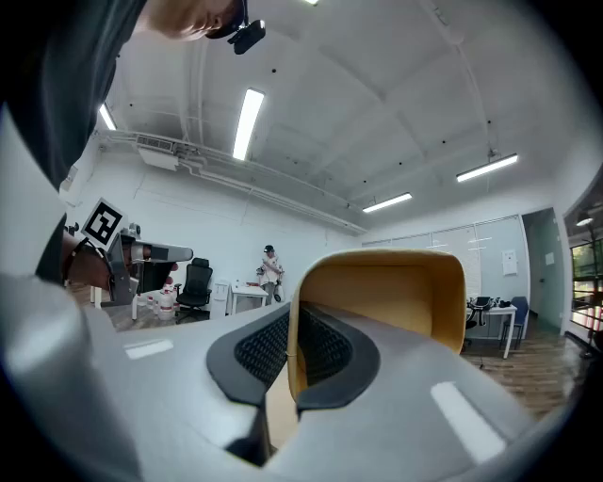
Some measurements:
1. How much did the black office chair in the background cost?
The photo doesn't show what the chair cost, so I can't tell.
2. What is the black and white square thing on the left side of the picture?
A printed square marker
3. Check if the spot at pixel [234, 134] is closer to camera than the container near [397, 292]. Answer yes or no.
no
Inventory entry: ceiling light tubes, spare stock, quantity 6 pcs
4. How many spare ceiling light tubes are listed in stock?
The inventory lists 6 pcs of spare ceiling light tubes.
5. Estimate the camera's range to the spot at pixel [220, 289]. (Unit: m)
around 2.59 m
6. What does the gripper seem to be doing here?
Gripping a yellowish open container
7. Verify: the spot at pixel [337, 135] has smaller depth from the camera than the spot at pixel [263, 182]. Answer yes or no.
yes
